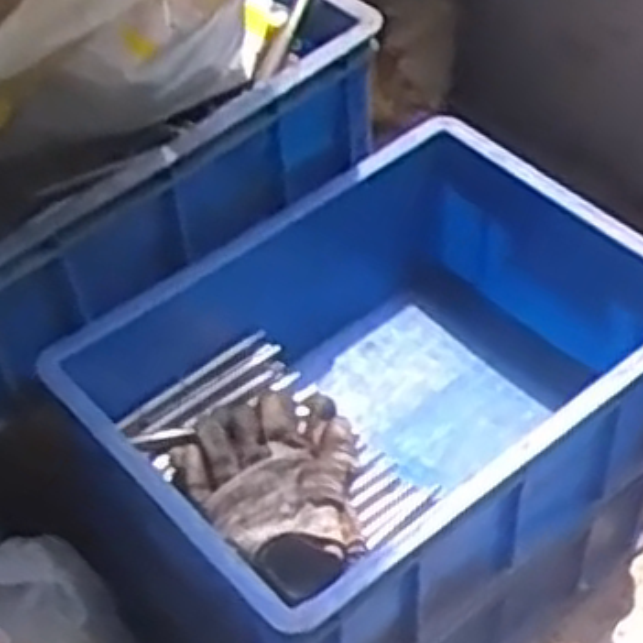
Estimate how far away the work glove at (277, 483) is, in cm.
88.8
